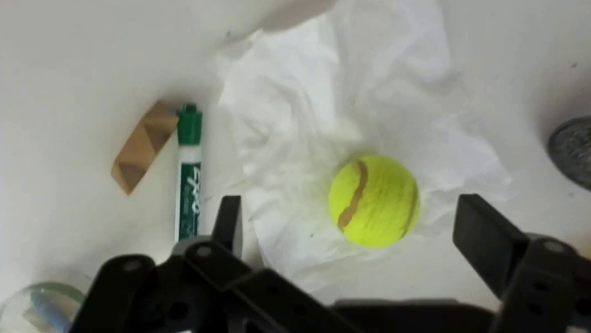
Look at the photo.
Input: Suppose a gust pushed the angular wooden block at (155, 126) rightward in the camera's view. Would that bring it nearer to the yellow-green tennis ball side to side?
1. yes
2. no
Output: 1
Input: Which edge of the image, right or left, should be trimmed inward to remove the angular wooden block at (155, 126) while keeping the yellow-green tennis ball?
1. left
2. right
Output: 1
